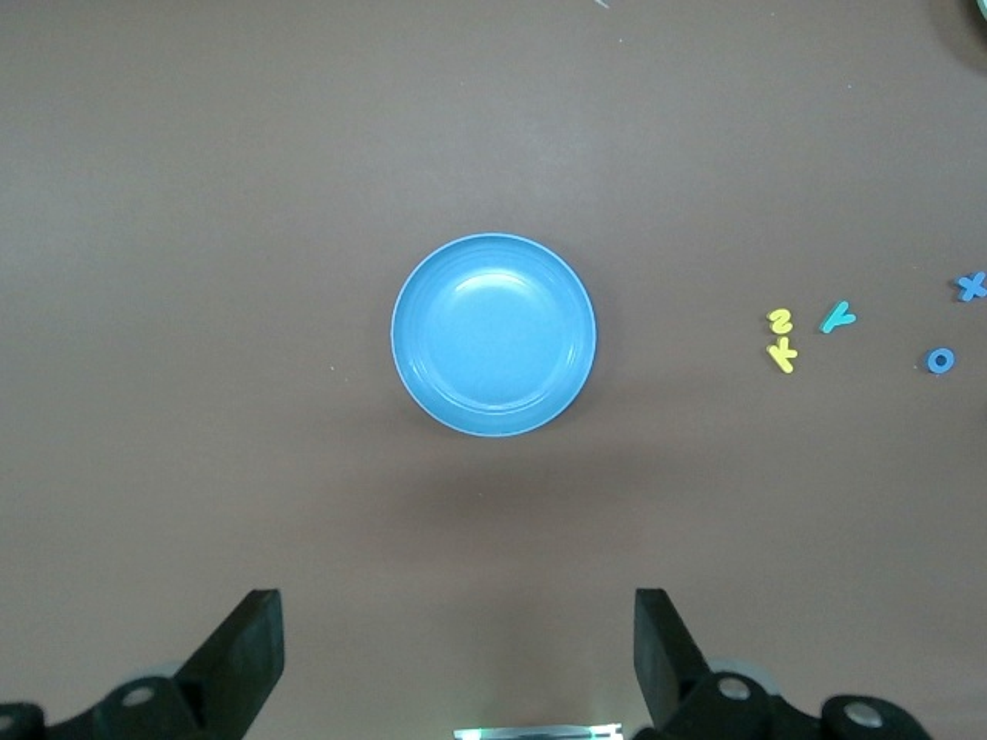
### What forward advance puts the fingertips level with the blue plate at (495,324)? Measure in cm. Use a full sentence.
Measured along the approach axis, the fingertips are short of the blue plate at (495,324) by 43.7cm.

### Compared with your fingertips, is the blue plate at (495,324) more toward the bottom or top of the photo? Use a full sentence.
The blue plate at (495,324) is nearer the top of the photo than the fingertips.

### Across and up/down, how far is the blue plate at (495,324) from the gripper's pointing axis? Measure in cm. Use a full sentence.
It's 0.7cm to the right and 7.6cm up in the gripper's frame.

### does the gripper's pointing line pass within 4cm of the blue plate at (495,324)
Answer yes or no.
no

